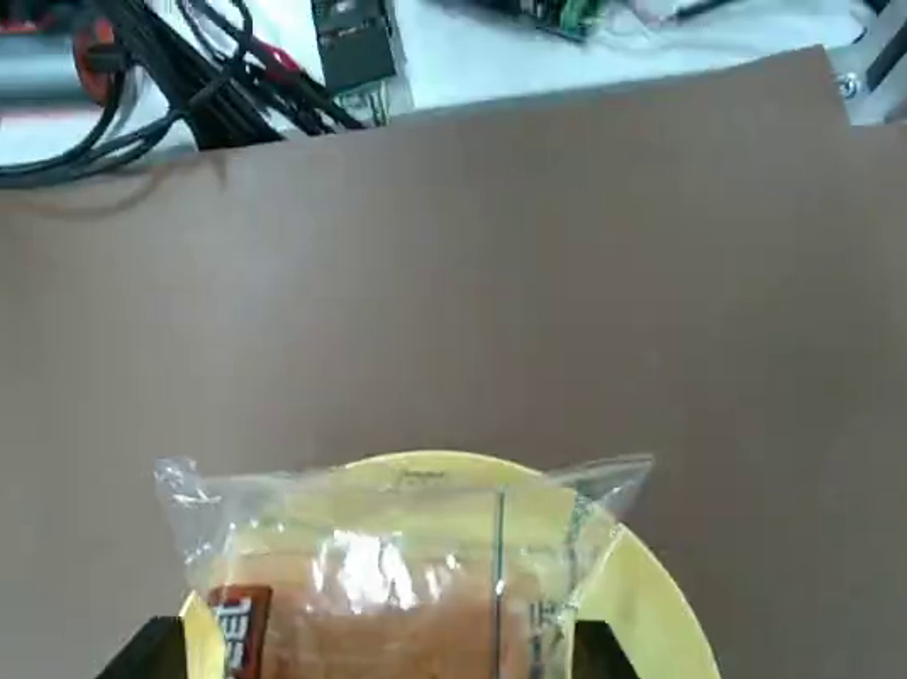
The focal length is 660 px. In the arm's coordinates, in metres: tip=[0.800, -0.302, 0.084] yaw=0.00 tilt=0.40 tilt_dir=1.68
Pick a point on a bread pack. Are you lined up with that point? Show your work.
Bread pack: pixel (380, 661)
Going straight down, the gripper lands at: (383, 628)
Gap right in the picture ≈ 0.000 m
Gap up in the picture ≈ -0.006 m
Picture right, in the arm's axes = (cos(yaw), sin(yaw)) = (cos(0.00), sin(0.00)) = (1.000, 0.000)
Picture up, in the arm's axes = (-sin(yaw), cos(yaw)) = (0.000, 1.000)
Move = gap right * picture right + gap up * picture up = 0.000 * (1.000, 0.000) + (-0.006) * (0.000, 1.000) = (0.000, -0.006) m
Goal = tip + move = (0.800, -0.302) + (0.000, -0.006) = (0.800, -0.308) m
Length of the move = sqrt(0.000^2 + (-0.006)^2) = 0.006 m
Lined up (within 0.02 m)? 0.006 < 0.02, so yes
